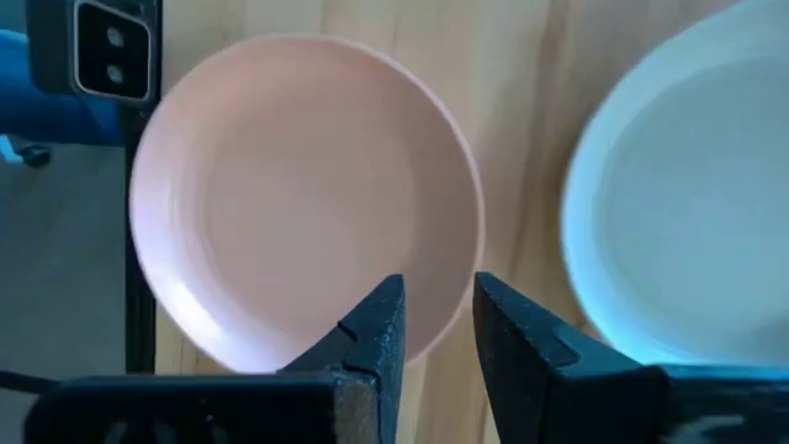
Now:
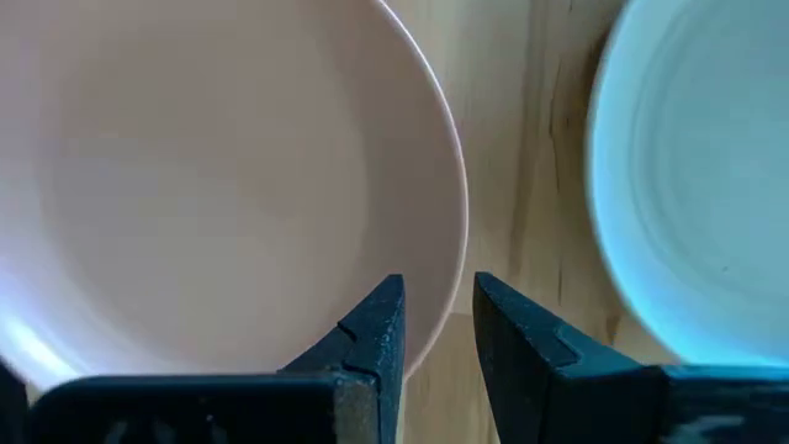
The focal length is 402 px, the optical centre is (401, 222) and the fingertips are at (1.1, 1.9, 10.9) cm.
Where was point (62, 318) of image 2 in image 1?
[209, 298]
